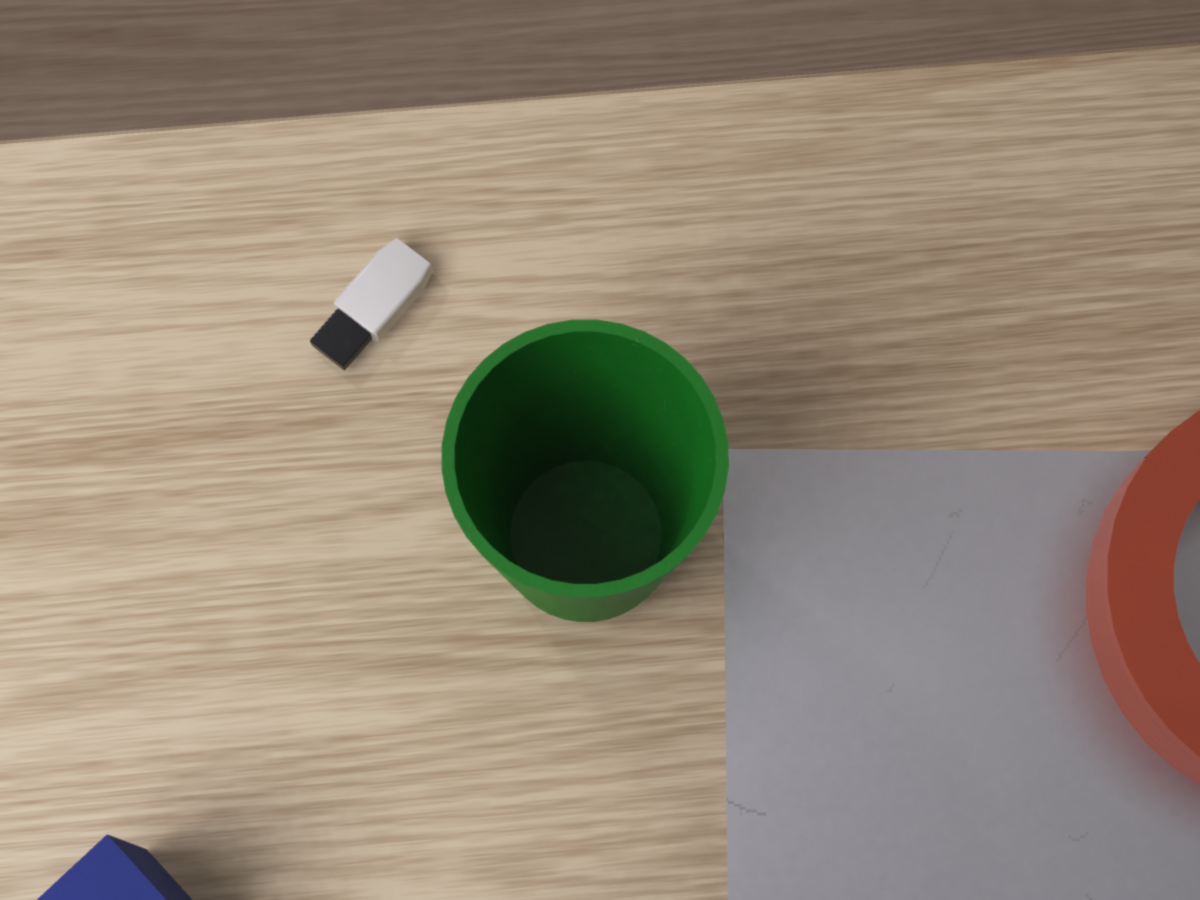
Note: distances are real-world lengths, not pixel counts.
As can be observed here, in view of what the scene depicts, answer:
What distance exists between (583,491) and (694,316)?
59 mm

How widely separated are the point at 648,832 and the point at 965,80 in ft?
0.76

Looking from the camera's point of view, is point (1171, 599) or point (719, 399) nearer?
point (1171, 599)

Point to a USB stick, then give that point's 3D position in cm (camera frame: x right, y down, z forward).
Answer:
(372, 302), at (-6.2, -4.0, 56.8)

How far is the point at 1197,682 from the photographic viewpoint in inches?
20.70

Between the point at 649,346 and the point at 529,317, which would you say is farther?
the point at 529,317

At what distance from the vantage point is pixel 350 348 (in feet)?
1.86

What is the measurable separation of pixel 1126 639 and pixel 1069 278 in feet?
0.35

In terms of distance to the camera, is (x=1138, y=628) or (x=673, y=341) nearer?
(x=1138, y=628)

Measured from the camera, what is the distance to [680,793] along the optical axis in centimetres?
54.2

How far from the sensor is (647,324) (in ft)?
1.89

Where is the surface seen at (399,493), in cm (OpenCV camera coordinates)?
(-5.4, 1.2, 56.3)

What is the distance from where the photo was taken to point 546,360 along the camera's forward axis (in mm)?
498

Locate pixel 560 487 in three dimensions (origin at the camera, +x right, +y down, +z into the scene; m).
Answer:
(-0.011, 0.010, 0.559)

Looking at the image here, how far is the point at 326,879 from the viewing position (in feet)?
1.76

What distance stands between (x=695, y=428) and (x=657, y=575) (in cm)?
4.2

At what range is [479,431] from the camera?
0.50m

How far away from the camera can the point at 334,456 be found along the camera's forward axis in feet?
1.86
